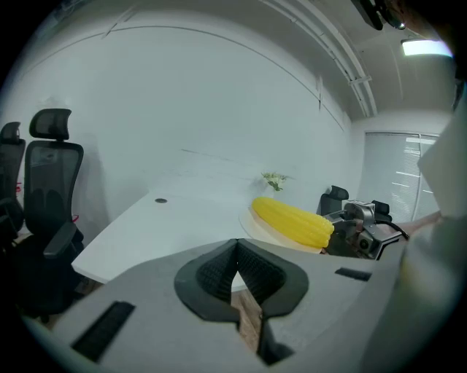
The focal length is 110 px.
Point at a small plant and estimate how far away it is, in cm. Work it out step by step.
Location: (274, 179)
Edges: (262, 176), (282, 184)
Apparent size = √((282 - 262)² + (184 - 176)²) = 22 px
Real size ≈ 16.3 cm
Depth = focal length × real size / apparent size = 110 × 16.3 / 22 = 81.5 cm
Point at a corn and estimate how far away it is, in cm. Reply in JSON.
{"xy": [303, 227], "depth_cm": 14.6}
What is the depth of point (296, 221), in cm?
15.4
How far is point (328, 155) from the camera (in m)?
1.254
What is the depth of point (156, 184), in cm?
65.4
